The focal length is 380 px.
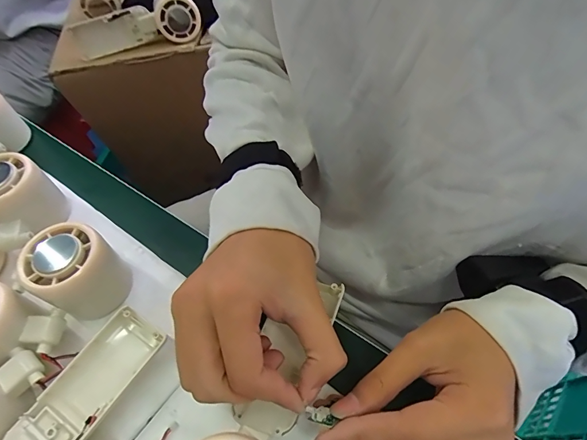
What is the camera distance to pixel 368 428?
0.189 meters

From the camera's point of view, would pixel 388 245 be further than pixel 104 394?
Yes

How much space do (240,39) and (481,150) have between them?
0.223 metres

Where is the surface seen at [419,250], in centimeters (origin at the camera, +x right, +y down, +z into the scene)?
(9.3, 2.3, 27.7)

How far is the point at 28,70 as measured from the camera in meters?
0.787

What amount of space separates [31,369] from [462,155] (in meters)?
0.295

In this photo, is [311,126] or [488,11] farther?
[311,126]

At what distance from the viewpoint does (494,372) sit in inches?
7.72

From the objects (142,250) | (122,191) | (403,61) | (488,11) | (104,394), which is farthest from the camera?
(122,191)

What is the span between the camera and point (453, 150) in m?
0.214

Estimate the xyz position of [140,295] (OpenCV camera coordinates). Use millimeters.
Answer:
(-121, 61, 305)

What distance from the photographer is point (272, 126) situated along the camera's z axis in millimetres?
306

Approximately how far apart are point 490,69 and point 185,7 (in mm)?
443

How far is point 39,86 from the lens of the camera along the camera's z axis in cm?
80.8

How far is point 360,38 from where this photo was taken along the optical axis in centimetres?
24.1

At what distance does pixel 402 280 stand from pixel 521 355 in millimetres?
104

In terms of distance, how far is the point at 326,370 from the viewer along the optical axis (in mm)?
201

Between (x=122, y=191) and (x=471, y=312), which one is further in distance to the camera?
(x=122, y=191)

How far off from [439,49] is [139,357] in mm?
265

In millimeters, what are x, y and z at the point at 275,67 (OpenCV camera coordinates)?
(-15, -131, 340)

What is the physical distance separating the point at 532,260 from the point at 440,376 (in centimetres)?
15.8

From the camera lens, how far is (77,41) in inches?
20.35

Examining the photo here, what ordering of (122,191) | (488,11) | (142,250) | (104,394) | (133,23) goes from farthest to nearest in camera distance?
(133,23)
(122,191)
(142,250)
(104,394)
(488,11)
